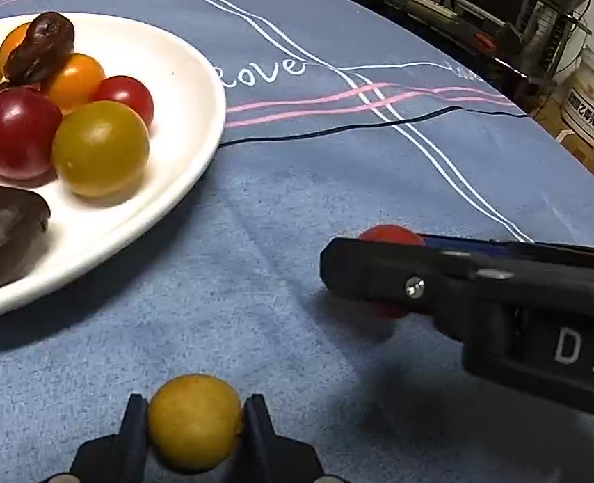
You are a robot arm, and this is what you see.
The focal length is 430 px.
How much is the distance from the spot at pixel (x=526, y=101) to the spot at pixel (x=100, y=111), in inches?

~49 inches

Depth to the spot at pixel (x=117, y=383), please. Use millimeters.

~119 millimeters

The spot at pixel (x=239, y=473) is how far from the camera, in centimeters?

~11 centimeters

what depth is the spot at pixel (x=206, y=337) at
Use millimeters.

~139 millimeters

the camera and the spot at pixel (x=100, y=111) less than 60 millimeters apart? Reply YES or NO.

NO

